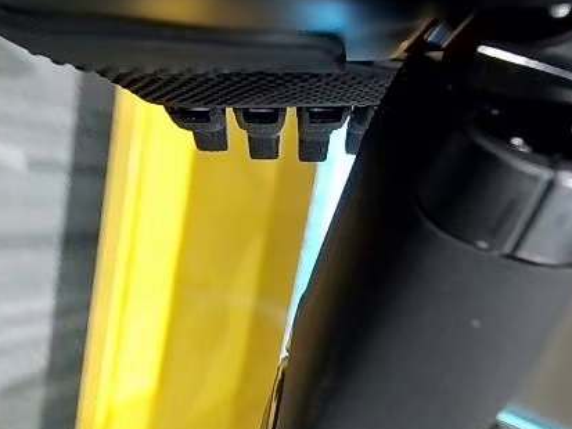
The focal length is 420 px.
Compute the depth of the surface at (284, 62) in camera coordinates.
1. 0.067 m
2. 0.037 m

1

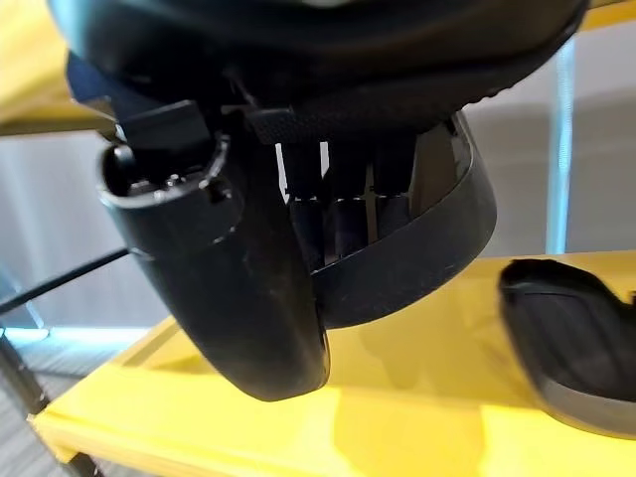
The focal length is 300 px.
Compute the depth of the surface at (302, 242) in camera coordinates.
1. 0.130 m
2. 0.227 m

1

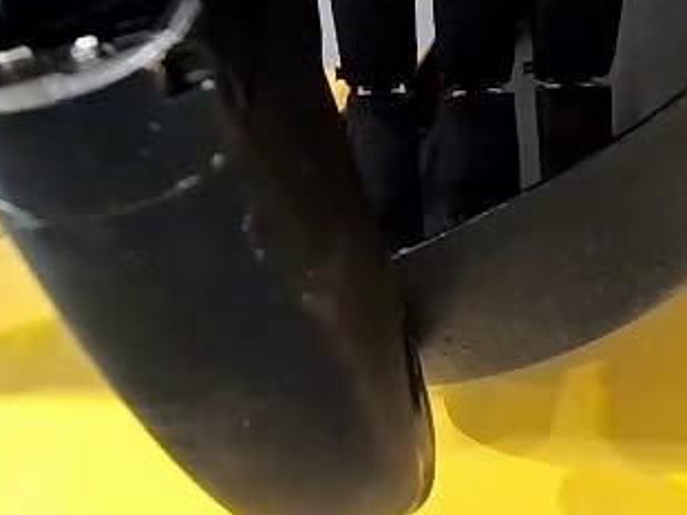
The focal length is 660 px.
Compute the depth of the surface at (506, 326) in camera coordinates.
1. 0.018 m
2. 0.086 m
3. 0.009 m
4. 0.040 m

2

